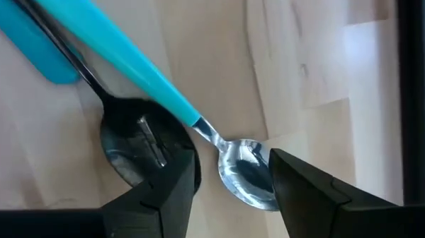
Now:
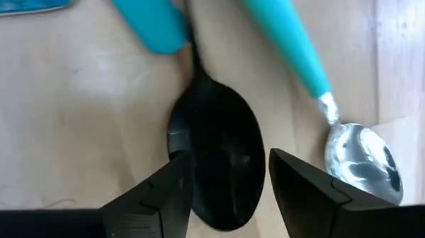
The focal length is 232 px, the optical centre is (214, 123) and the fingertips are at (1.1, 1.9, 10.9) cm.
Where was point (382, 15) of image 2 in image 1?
[255, 51]
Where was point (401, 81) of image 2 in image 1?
[283, 102]
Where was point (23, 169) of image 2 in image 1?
out of view
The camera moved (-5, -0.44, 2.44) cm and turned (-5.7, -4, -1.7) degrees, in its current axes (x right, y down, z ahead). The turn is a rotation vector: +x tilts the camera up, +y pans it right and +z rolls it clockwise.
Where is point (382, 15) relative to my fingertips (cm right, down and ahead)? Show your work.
In image 1: (255, 51)
Lens distortion: small
Without the rotation = (255, 51) rotated by (5.7, 4, 1.7) degrees = (276, 25)
Disparity in x = 276 − 382 = -106 px
Pixels from centre = 276 − 214 = 62 px
Depth = (focal length × move right − pixels from centre × move ahead) ÷ disparity = (232 × (-5) − 62 × 2.44) ÷ (-106) = (-1160 − 151.28) ÷ (-106) = -1311.28 ÷ (-106) = 12.4 cm
Right of the camera ≈ 9.1 cm
Down from the camera ≈ -5.9 cm
From the fingertips = (right, down, depth) − fingertips = (9.1, -5.9, 12.4) − (1.1, 1.9, 10.9) = (8.0, -7.8, 1.5) cm
Between the fingers? no
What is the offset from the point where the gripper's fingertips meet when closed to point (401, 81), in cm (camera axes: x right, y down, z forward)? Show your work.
In image 1: (283, 102)
Lens distortion: small
Without the rotation = (283, 102) rotated by (5.7, 4, 1.7) degrees = (303, 80)
Disparity in x = 303 − 401 = -98 px
Pixels from centre = 303 − 214 = 89 px
Depth = (focal length × move right − pixels from centre × move ahead) ÷ disparity = (232 × (-5) − 89 × 2.44) ÷ (-98) = (-1160 − 217.16) ÷ (-98) = -1377.16 ÷ (-98) = 14.1 cm
Right of the camera ≈ 11.6 cm
Down from the camera ≈ -2.6 cm
From the fingertips = (right, down, depth) − fingertips = (11.6, -2.6, 14.1) − (1.1, 1.9, 10.9) = (10.5, -4.5, 3.2) cm
Between the fingers? no
